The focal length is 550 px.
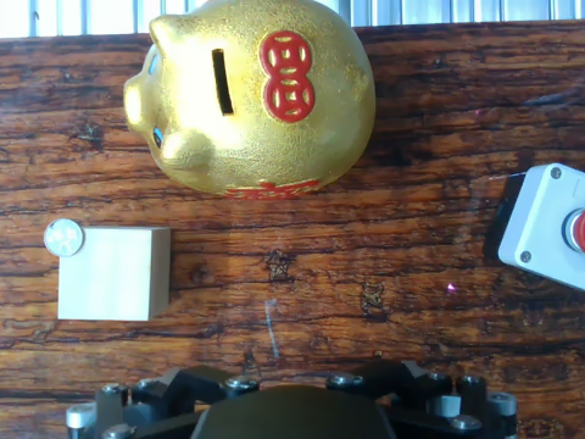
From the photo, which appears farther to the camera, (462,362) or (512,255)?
(462,362)

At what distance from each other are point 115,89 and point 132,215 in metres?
0.097

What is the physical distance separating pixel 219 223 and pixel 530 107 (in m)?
0.256

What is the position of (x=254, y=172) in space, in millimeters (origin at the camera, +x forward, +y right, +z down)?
(321, -22, -27)

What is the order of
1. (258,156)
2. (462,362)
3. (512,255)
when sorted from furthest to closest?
1. (462,362)
2. (512,255)
3. (258,156)

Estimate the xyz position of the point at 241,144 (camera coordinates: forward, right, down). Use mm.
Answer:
(310, -28, -42)

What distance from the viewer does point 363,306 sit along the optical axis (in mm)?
424

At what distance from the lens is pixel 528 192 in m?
0.373

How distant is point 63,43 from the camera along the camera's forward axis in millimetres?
423

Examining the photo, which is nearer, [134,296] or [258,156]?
[258,156]

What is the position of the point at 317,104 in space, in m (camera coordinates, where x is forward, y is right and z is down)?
(0.307, 0.014, -0.064)

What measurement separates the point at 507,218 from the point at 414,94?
11.8cm

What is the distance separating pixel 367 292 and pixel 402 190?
83mm

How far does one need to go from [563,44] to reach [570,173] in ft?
0.418

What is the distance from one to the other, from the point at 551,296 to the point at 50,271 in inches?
15.13

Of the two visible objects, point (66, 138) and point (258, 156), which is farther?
point (66, 138)

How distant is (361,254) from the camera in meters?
0.425

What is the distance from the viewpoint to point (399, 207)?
0.424m

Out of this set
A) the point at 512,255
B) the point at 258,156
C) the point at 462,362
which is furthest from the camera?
the point at 462,362

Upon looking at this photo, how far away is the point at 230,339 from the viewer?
424 mm

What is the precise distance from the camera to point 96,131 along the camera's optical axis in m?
0.424

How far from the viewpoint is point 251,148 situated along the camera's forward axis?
0.311 m

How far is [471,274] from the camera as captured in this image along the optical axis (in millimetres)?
424
